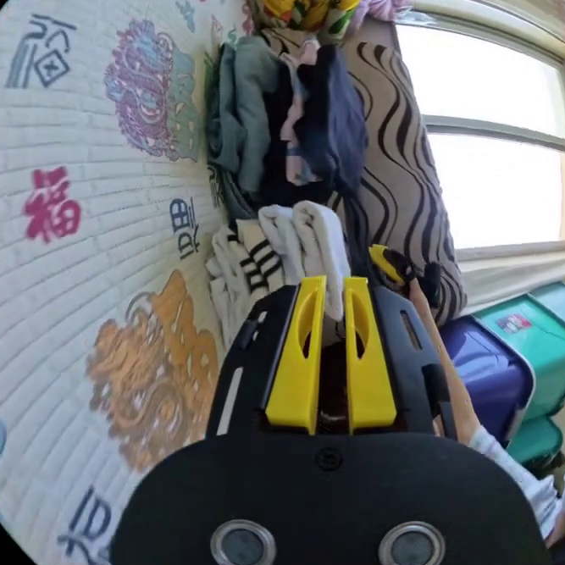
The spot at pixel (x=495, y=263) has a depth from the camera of 94.2cm.
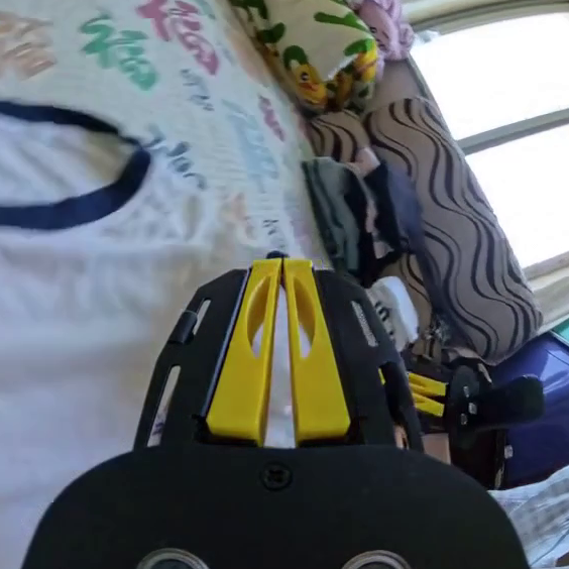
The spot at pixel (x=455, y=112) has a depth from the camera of 125.5cm.
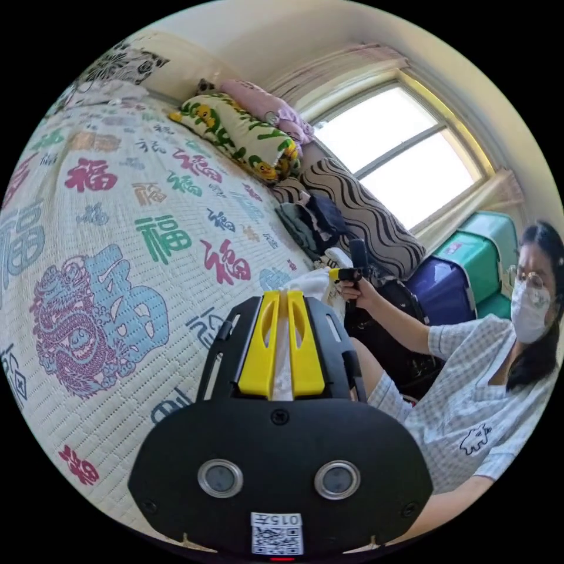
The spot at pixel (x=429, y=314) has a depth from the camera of 76.7cm.
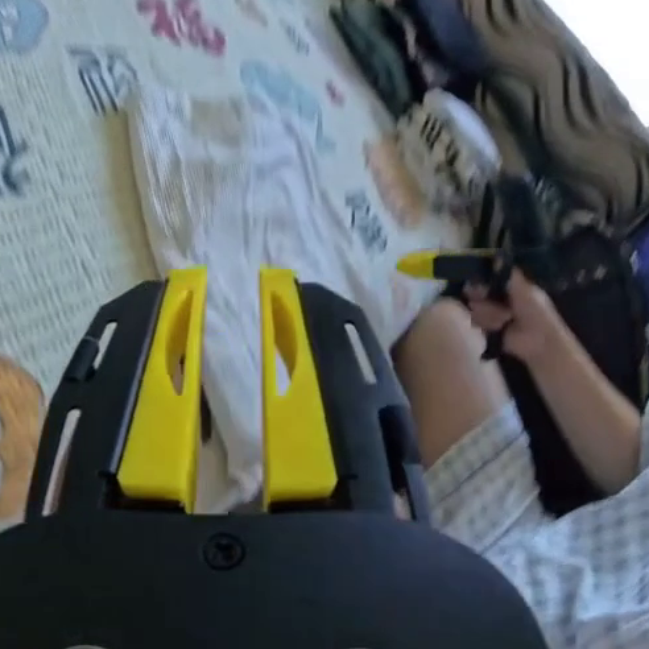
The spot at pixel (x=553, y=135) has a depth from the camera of 93.7cm.
